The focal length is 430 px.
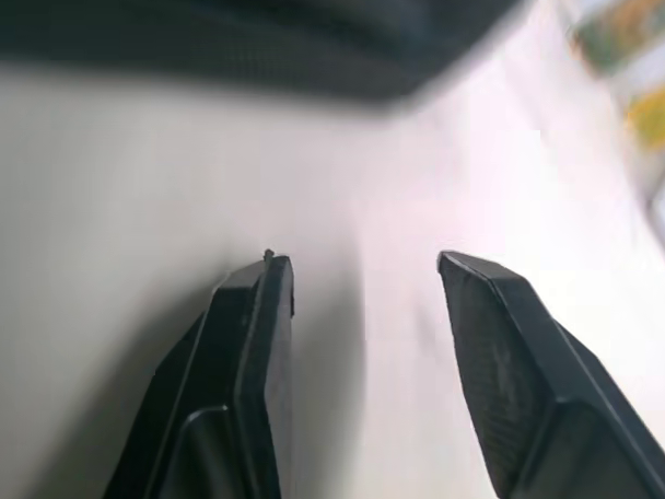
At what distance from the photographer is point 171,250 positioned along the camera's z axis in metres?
0.09

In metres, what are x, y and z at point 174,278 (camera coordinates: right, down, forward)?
(-0.033, 0.006, 0.089)

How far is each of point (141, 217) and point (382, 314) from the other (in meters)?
0.07

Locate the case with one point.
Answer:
[253,41]

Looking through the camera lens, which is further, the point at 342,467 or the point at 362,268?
the point at 362,268

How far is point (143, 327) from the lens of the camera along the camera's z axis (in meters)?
0.08

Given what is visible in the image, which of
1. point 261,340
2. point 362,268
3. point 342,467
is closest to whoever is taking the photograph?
point 261,340

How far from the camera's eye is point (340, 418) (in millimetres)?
97

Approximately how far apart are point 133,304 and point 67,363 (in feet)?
0.05

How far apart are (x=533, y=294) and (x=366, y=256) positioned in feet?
0.20

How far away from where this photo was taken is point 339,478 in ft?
0.30

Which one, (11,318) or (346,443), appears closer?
(11,318)

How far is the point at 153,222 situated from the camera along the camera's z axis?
92mm

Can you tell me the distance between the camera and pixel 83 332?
7.5 centimetres

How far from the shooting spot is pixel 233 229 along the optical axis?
103 millimetres

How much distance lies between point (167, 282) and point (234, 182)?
3.3cm

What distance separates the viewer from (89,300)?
0.257ft

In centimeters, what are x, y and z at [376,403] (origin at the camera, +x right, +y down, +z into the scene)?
(1.1, 3.8, 10.5)
